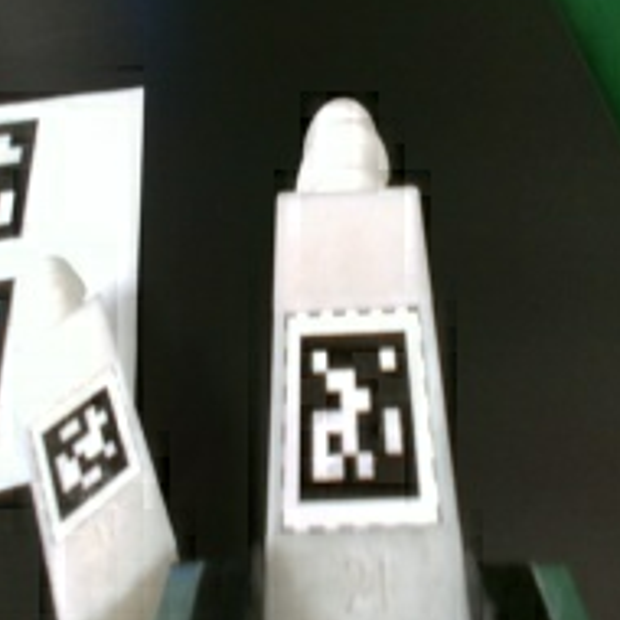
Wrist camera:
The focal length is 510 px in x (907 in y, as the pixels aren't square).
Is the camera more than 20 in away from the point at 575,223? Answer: No.
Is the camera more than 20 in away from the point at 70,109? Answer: No.
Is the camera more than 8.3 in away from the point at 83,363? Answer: No.
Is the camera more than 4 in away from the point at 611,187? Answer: Yes.
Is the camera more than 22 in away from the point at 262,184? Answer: No.
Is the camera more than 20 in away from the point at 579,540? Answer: No.
